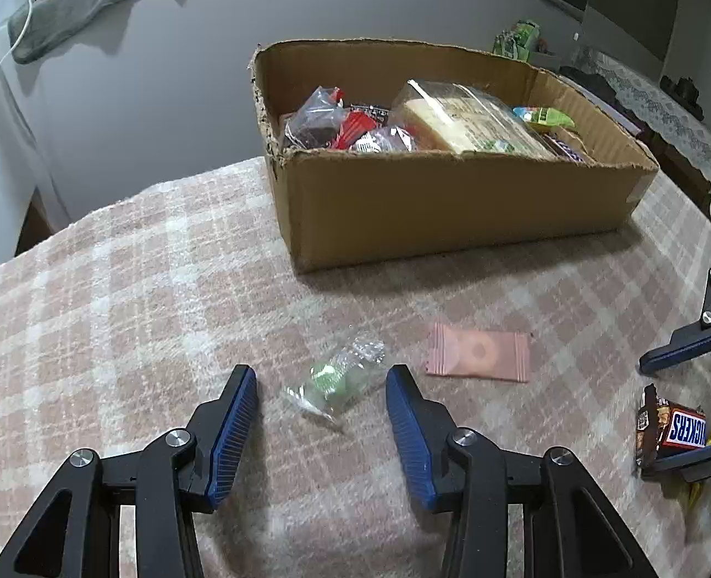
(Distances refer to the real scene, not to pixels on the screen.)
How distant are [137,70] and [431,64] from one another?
47.2 cm

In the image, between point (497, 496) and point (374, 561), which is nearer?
point (497, 496)

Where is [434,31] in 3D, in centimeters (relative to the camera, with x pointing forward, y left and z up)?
(58.9, -19.6, 57.5)

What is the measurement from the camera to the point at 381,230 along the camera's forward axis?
0.138 m

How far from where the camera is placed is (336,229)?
0.432 ft

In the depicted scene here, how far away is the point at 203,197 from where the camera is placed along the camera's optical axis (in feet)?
0.595

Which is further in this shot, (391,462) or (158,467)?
(391,462)

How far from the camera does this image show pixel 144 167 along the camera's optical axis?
0.516 metres

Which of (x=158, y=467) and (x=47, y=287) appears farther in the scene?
(x=47, y=287)

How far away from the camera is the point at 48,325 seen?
0.397 feet

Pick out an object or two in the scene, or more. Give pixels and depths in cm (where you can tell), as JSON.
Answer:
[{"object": "pink packet", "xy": [479, 358], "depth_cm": 13.3}, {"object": "cardboard box", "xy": [438, 201], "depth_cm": 13.0}, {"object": "clear green candy", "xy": [336, 380]}]

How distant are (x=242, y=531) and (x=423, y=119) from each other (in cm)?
22.4

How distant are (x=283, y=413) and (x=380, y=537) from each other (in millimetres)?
58

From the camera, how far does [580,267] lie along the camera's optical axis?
17.5cm

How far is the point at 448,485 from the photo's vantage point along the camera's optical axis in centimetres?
6.7

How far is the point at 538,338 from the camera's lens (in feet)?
0.473

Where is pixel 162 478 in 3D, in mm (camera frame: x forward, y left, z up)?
(58, 42, -43)

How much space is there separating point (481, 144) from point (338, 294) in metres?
0.118
